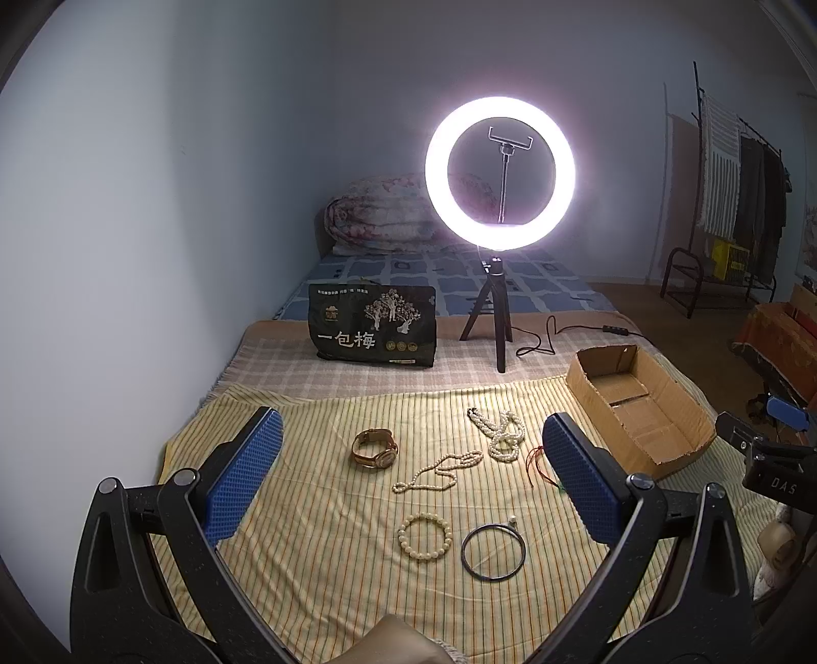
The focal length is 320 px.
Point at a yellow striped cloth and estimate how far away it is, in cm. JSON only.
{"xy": [317, 577], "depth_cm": 23.9}
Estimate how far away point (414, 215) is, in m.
1.230
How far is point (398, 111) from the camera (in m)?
1.398
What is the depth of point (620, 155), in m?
1.495
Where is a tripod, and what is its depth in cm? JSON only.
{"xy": [498, 327], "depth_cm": 56.6}
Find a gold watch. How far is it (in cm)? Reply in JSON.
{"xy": [374, 450], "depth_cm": 40.7}
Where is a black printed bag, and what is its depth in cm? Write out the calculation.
Location: (373, 332)
Opposite edges: (307, 321), (436, 327)
Size in pixels = sqrt((436 - 307)**2 + (327 - 321)**2) = 129 px
Physical size ~ 24.2 cm
Depth = focal length * physical size / size in pixels = 320 * 24.2 / 129 = 60.0 cm
